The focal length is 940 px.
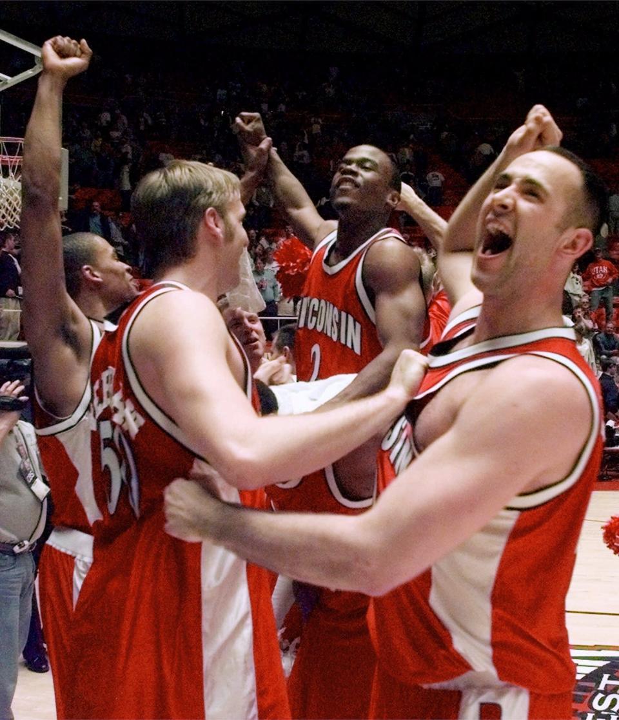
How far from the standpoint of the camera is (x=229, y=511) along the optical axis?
1740 mm

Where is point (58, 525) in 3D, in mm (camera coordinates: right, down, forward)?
(-829, 546, 3117)

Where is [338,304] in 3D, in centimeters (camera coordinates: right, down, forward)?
(11, -22, 375)

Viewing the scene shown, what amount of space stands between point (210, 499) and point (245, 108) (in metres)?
19.9

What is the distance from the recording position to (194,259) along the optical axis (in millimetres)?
2246

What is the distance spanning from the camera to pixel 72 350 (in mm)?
2695

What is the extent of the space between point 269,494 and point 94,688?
1552mm

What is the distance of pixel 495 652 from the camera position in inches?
72.3

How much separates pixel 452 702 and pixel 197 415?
80 centimetres

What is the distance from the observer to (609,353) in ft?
43.3

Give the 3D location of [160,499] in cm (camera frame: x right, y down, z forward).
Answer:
(-34, 32, 214)

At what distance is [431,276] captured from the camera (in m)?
4.89

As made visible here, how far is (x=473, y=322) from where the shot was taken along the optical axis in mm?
2236

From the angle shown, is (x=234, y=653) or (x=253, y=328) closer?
(x=234, y=653)

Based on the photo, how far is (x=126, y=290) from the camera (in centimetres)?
344

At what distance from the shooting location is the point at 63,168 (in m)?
5.35

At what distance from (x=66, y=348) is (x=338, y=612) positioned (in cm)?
142

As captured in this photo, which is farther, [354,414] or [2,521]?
[2,521]

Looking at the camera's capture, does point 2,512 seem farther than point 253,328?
Yes

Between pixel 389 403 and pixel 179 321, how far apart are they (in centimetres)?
46

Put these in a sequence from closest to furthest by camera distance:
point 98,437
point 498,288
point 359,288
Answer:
point 498,288, point 98,437, point 359,288

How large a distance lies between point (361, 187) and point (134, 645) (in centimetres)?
226

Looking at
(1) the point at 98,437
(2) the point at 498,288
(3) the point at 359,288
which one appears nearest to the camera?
(2) the point at 498,288
